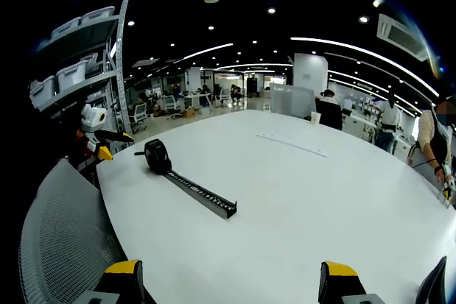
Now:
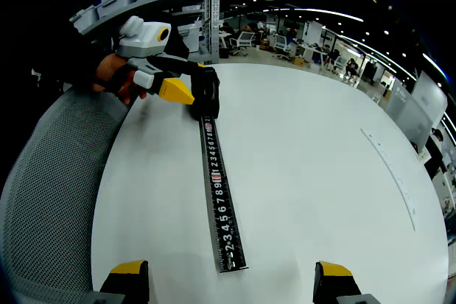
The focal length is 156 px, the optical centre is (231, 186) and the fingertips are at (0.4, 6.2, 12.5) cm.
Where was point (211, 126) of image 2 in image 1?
[174, 175]
